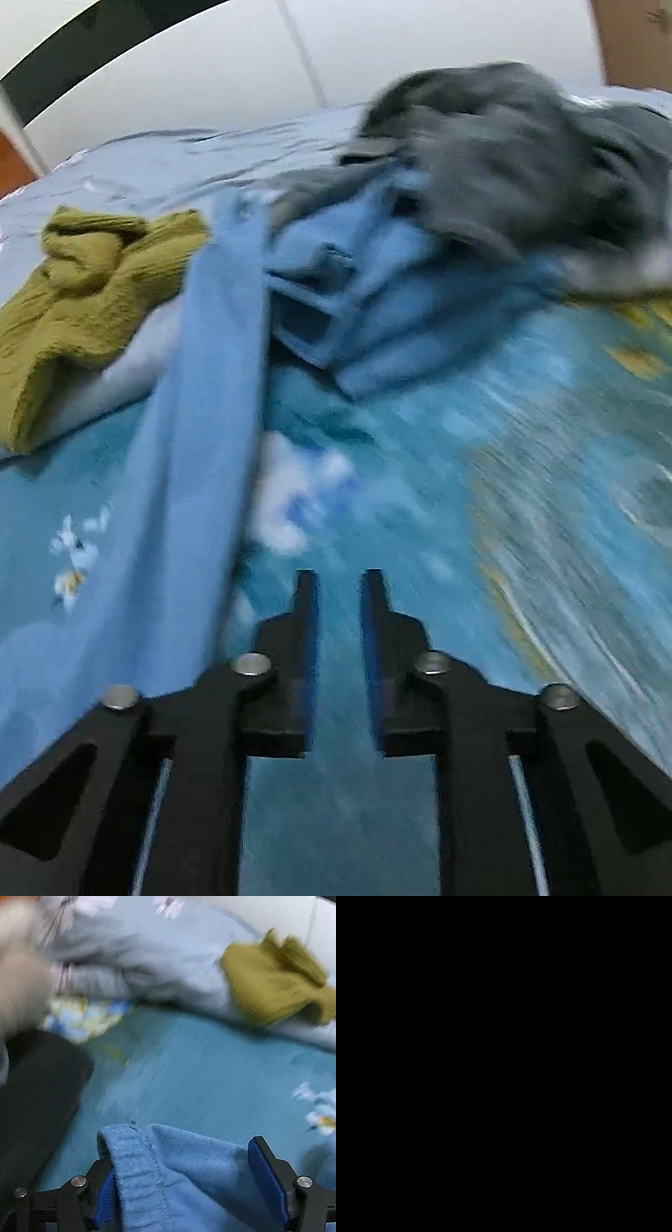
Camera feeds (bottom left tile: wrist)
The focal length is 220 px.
Query: What depth does the camera see the blue fleece garment located at (185, 1202) at?
Result: 0.103 m.
Query: What depth does the camera see the teal bedsheet located at (203, 1063) at?
Result: 0.257 m.
Query: What depth does the camera see point (26, 1060) at?
Result: 0.126 m.
Query: What depth does the camera see point (217, 1092) at?
Result: 0.221 m.
